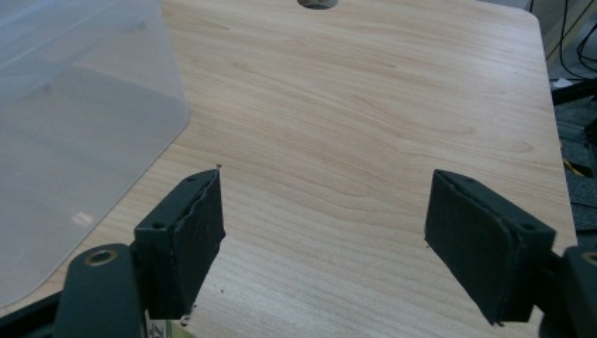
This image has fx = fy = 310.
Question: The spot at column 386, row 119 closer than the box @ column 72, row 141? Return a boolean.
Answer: false

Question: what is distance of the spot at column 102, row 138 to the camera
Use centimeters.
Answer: roughly 17 cm

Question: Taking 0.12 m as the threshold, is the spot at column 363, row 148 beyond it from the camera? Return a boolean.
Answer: true

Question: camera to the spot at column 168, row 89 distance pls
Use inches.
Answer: roughly 8 in

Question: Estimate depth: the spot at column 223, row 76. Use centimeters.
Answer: roughly 28 cm

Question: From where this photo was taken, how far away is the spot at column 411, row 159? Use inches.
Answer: roughly 9 in

